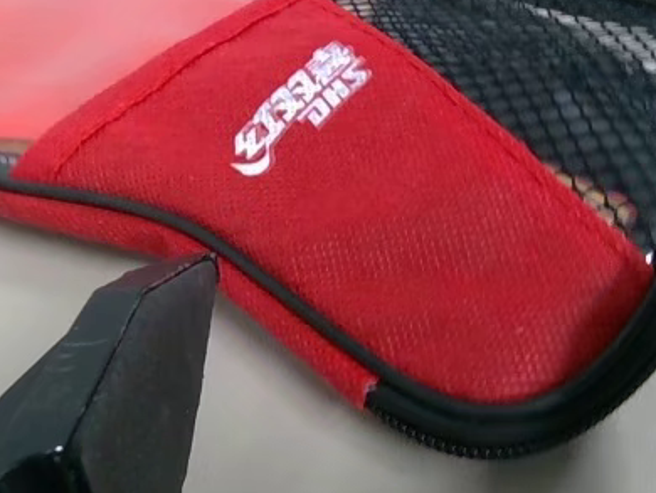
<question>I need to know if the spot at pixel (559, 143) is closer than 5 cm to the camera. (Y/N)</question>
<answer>N</answer>
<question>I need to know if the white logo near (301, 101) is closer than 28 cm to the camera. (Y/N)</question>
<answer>Y</answer>
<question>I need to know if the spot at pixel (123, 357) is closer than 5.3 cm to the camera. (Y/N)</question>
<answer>N</answer>
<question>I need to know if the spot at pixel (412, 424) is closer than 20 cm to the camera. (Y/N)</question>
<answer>Y</answer>
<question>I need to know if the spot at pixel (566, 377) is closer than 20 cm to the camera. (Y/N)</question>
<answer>Y</answer>
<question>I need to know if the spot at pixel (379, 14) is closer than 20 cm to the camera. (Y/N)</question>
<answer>Y</answer>
